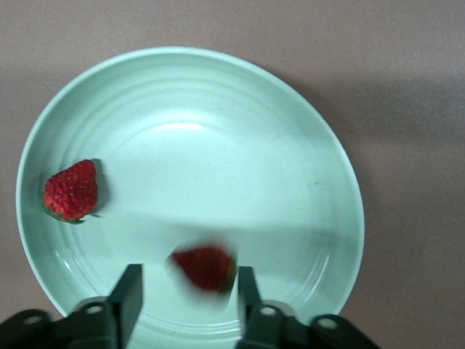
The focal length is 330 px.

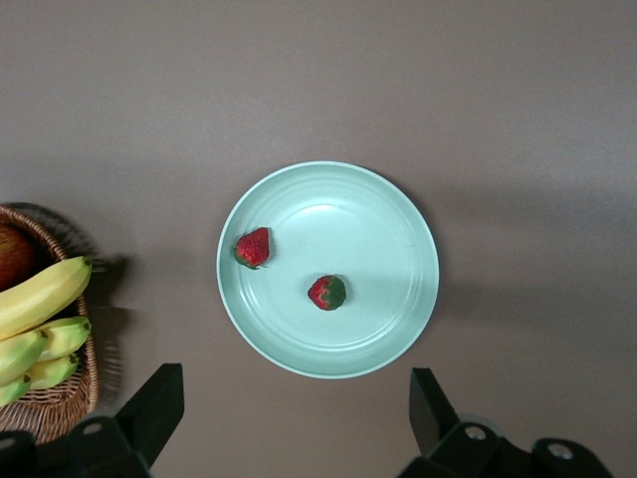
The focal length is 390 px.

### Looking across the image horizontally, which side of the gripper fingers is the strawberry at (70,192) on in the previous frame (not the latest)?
Left.

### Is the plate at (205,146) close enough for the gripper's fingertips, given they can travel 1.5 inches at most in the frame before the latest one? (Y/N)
N.

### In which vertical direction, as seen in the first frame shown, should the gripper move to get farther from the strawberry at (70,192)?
Down.

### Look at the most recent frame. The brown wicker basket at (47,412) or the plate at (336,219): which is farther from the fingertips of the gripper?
The brown wicker basket.

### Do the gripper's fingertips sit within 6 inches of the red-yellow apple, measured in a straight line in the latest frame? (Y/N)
N.

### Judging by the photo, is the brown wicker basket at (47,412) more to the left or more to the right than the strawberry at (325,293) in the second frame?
Left.

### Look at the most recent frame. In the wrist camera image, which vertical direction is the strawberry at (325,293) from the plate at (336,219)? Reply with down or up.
Down.

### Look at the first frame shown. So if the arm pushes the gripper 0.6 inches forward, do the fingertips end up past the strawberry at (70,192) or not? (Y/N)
N.

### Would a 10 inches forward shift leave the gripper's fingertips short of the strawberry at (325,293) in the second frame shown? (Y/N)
N.

